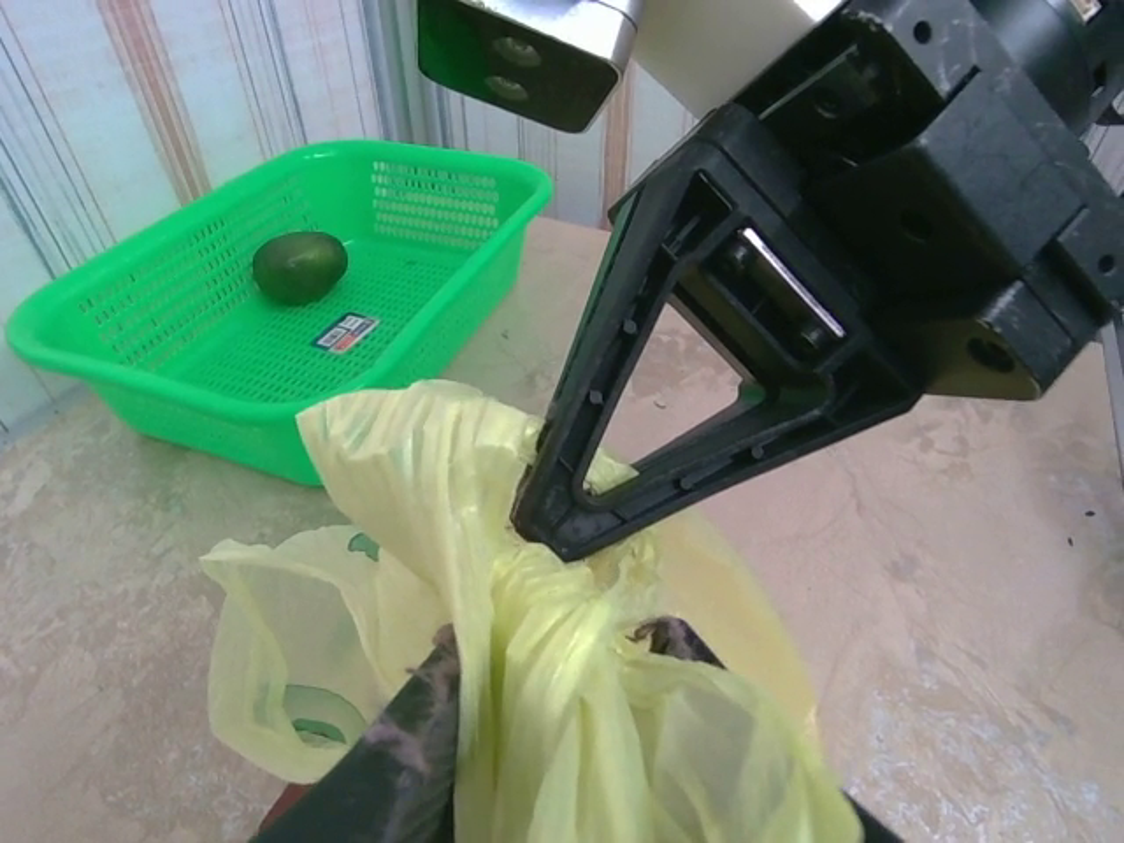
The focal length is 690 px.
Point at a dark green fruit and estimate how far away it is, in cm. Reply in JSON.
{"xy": [299, 267], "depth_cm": 57.7}
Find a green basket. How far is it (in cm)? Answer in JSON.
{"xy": [213, 367], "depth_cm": 54.3}
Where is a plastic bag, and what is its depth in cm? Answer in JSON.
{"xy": [599, 738], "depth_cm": 8.3}
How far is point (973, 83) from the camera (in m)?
0.097
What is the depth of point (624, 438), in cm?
48.3
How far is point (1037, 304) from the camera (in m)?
0.103
